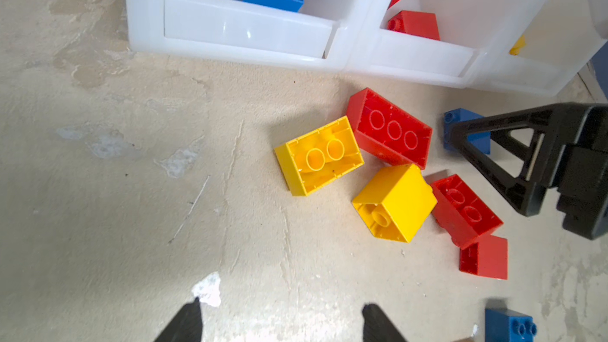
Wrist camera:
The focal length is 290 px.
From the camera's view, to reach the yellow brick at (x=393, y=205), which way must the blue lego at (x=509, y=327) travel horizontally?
left
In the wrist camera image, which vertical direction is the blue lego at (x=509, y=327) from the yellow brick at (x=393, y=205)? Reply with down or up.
down
